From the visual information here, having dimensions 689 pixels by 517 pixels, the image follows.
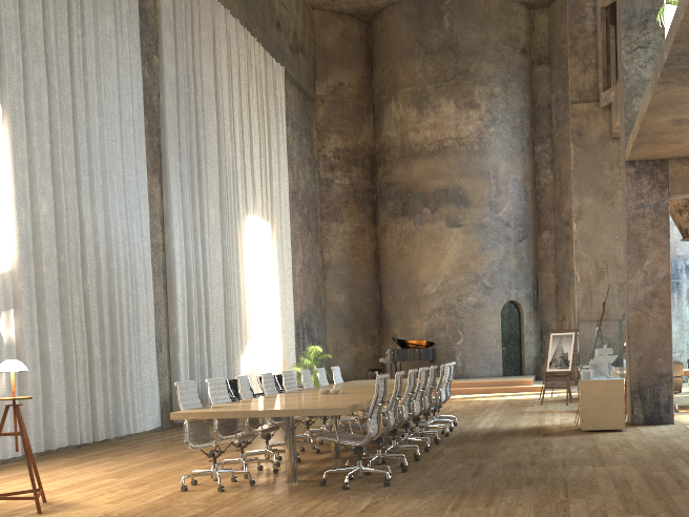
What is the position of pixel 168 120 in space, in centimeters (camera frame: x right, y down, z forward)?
(-313, -242, 1741)

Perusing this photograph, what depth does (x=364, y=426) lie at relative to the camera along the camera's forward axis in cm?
950

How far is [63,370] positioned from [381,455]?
570 centimetres

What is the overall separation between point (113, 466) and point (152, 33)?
362 inches

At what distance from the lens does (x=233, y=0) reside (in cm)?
2212

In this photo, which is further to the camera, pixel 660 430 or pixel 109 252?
pixel 109 252

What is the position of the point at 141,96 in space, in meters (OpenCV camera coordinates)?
(-3.40, -2.67, 16.43)

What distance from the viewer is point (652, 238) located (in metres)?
13.4

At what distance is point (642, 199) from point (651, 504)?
25.0ft

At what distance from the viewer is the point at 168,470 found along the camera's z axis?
10243 mm

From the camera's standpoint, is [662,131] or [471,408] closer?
[662,131]

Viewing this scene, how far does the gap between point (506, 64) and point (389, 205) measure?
5.38 m

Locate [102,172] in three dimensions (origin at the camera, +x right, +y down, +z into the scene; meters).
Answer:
(-3.67, -1.26, 14.73)

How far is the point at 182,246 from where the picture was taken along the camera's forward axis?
17.4 metres

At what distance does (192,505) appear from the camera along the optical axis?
7.62 metres

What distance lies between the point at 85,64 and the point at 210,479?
770 cm

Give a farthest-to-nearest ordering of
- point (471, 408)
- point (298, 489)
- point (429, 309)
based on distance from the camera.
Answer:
point (429, 309) > point (471, 408) > point (298, 489)

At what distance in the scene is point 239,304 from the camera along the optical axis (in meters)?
20.3

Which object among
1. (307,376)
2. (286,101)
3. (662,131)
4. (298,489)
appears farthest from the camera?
(286,101)

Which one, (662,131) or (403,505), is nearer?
(403,505)

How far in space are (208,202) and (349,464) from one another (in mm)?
10015

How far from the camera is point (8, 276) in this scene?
39.1 ft

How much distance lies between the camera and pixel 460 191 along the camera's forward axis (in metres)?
27.6
